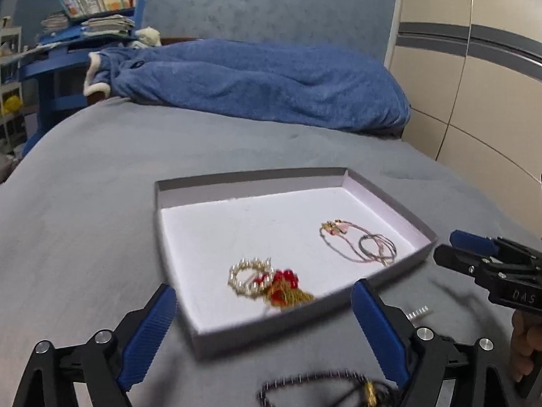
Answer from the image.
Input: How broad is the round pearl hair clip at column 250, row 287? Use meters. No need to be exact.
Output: 0.04 m
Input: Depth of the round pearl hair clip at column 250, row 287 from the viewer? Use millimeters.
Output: 197 mm
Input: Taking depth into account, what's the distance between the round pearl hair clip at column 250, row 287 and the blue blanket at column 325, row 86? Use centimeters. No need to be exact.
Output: 100 cm
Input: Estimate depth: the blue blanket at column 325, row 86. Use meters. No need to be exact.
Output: 0.92 m
